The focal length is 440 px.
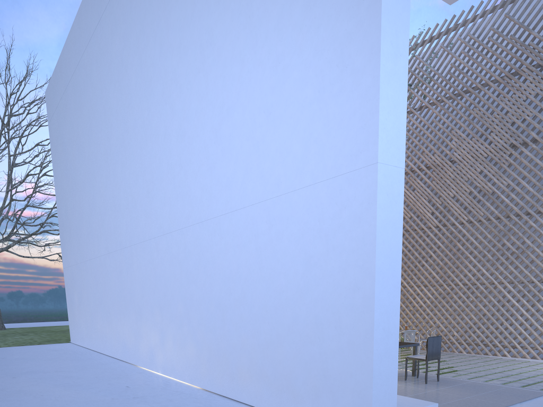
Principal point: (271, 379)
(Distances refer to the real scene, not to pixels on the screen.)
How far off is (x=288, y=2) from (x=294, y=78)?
1.29 ft

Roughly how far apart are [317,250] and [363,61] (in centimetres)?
87

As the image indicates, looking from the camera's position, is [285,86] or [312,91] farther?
[285,86]

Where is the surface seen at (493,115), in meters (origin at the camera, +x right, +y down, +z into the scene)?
(2.62, -3.11, 5.14)

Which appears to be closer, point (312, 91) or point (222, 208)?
point (312, 91)

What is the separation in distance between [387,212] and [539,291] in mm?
3955

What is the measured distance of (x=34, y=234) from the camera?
40.8ft

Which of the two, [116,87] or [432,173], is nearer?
[116,87]

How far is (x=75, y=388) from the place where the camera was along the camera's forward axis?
402 cm

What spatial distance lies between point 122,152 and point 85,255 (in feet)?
7.60

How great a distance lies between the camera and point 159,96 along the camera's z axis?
384cm

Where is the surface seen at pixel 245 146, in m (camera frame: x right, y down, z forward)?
(-0.17, -1.52, 2.86)

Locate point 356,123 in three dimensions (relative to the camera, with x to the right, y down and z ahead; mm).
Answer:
(407, -1219, 2085)

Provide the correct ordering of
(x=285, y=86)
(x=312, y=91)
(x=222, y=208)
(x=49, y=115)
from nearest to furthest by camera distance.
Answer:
1. (x=312, y=91)
2. (x=285, y=86)
3. (x=222, y=208)
4. (x=49, y=115)

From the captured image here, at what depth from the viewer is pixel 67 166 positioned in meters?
6.92

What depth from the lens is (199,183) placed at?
11.3ft

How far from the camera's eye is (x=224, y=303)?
3344 millimetres

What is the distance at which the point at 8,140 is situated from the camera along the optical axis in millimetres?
11465

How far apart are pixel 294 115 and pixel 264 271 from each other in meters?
0.89

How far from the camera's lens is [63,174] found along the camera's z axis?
7200 millimetres

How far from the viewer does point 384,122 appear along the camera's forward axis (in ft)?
6.56

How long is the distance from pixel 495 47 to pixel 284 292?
6169 mm

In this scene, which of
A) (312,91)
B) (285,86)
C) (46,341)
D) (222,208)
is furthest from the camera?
(46,341)
